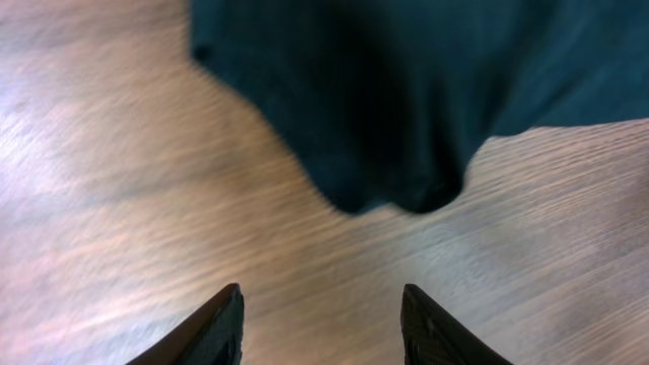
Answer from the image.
- how far forward along the tool axis is the cloth at (383, 81) relative to the finger tips
Tell me briefly.
- Roughly 6.8 centimetres ahead of the tips.
- Where do I need to move, side to side and up and down, to be pointing at the cloth at (383, 81)? Answer in a sentence.
- Correction is 2.5 centimetres right and 5.0 centimetres up.
